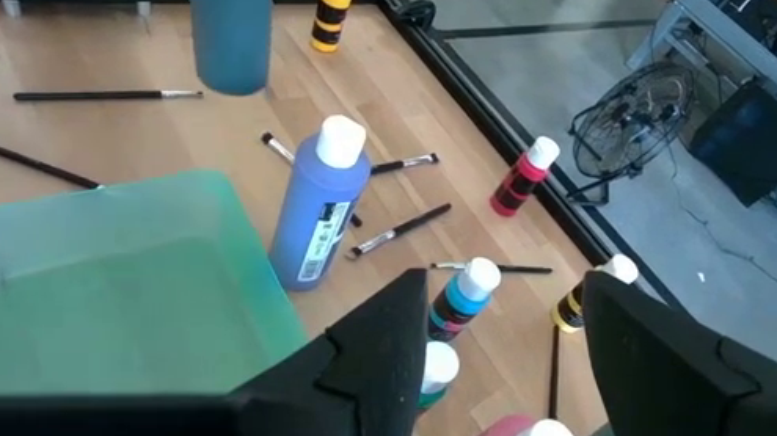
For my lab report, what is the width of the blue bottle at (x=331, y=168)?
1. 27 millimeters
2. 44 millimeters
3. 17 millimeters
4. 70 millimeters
2. 44 millimeters

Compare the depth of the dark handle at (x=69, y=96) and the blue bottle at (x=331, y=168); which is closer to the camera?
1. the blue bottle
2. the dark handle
1. the blue bottle

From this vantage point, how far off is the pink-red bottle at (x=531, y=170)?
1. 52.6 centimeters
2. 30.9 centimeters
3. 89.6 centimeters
1. 52.6 centimeters

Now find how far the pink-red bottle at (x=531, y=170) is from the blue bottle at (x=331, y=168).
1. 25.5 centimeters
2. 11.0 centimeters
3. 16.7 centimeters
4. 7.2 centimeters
1. 25.5 centimeters

